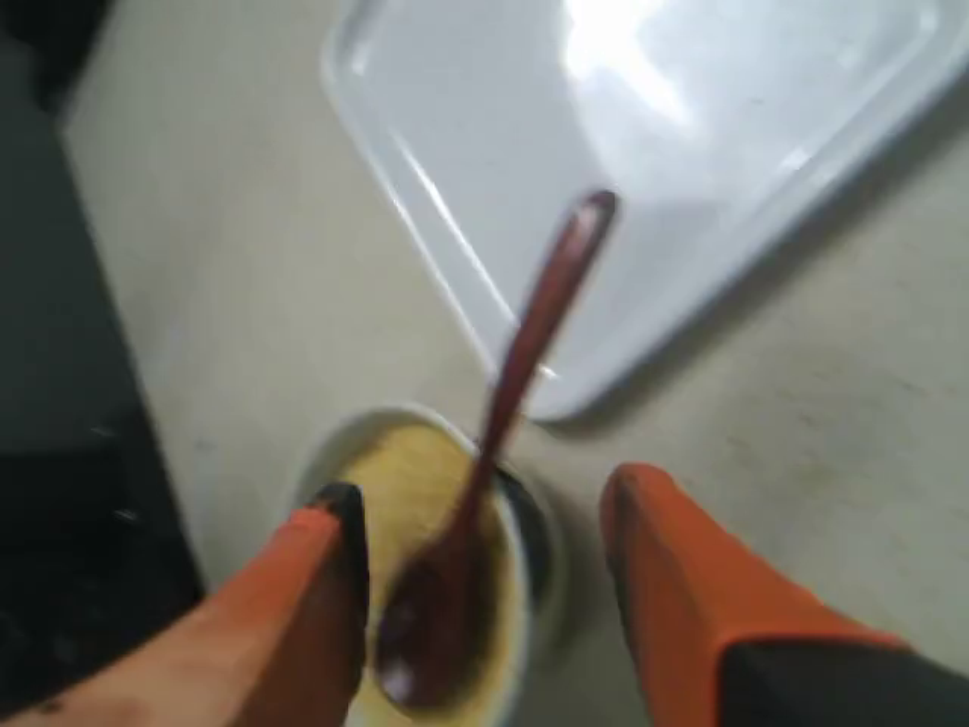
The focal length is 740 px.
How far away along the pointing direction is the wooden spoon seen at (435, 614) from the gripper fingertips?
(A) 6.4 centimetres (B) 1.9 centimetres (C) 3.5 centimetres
A

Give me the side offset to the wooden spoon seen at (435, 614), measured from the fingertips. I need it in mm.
left 14 millimetres

